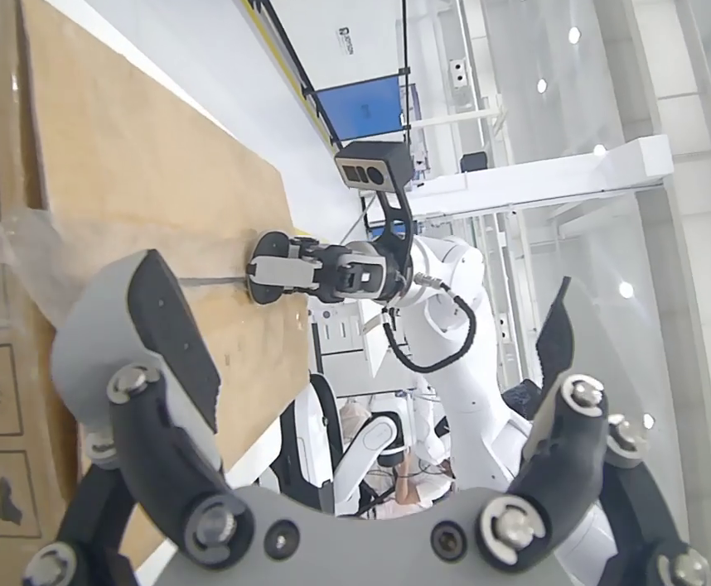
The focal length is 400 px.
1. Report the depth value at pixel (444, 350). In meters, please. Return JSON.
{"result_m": 0.43}
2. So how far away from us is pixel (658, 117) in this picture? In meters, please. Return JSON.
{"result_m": 4.16}
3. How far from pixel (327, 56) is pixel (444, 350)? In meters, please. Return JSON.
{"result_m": 3.67}
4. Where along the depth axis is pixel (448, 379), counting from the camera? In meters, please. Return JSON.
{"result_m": 0.45}
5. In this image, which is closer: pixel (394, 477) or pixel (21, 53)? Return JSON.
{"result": "pixel (21, 53)"}
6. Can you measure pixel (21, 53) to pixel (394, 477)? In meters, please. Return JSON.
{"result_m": 2.47}
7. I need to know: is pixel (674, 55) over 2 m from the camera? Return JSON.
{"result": true}
